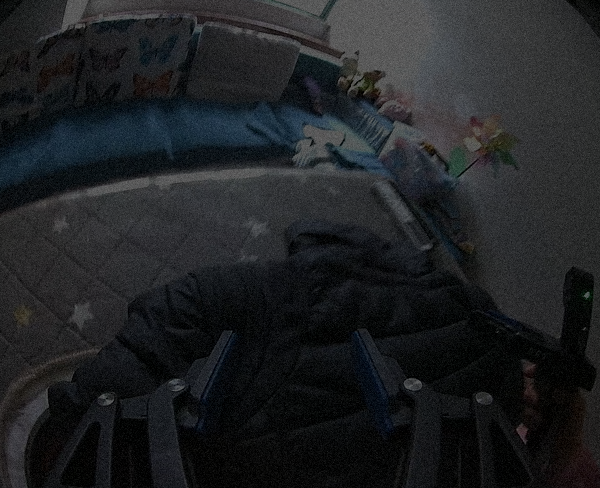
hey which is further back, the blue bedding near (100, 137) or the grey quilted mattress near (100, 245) The blue bedding
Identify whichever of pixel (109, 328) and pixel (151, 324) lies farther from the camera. Pixel (109, 328)
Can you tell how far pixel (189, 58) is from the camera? 121 centimeters
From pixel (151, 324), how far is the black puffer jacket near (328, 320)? 15 centimeters
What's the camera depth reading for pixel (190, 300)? 19 centimeters
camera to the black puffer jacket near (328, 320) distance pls 22 centimeters
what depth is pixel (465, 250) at 130 centimeters
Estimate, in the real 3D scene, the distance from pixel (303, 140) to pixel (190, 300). 137 centimeters
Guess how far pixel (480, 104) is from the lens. 112 centimeters
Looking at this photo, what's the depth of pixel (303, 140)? 140 centimeters
